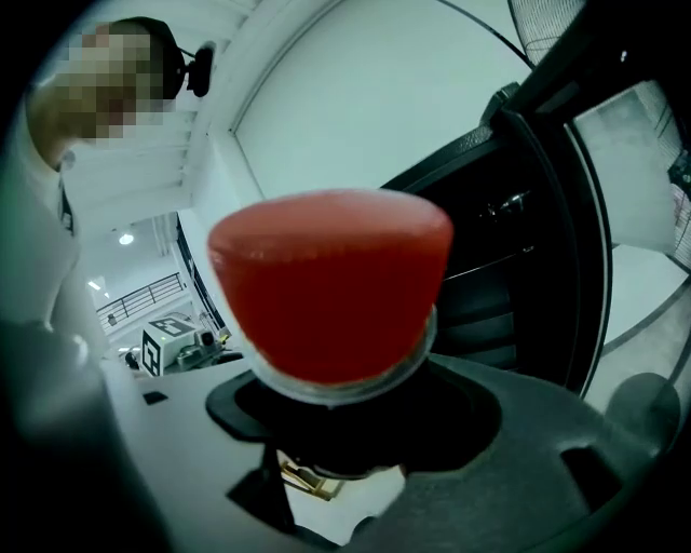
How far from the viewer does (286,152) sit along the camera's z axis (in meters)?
0.908

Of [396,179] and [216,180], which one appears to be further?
[216,180]

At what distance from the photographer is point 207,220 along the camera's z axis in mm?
1455

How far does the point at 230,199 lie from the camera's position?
106.5 centimetres

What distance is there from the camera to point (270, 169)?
102.5 centimetres

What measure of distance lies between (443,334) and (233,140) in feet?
6.903

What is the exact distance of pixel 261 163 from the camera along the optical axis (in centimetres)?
104.8

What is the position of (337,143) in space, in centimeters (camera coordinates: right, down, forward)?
(-4.9, -69.6, 73.8)

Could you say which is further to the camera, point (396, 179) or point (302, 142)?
point (302, 142)

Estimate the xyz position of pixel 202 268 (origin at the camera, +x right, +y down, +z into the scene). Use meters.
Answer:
(-2.446, -0.077, 2.239)

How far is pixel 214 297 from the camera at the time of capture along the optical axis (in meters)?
2.404

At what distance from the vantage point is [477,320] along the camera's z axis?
0.463m

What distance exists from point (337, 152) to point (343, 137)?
8.7cm

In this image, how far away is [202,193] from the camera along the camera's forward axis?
135.0 centimetres

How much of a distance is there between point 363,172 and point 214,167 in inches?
54.18

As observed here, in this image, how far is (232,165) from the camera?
40.83 inches

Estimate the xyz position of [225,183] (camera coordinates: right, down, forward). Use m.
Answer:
(-0.979, -0.725, 1.036)

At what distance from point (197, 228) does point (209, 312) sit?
4.487 metres

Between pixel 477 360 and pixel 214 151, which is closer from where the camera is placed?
pixel 477 360

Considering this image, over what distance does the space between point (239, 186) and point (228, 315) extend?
2114 mm

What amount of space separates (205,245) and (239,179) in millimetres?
1291

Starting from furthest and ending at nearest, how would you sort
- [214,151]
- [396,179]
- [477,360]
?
[214,151]
[477,360]
[396,179]

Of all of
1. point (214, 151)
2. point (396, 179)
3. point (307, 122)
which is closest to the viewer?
point (396, 179)
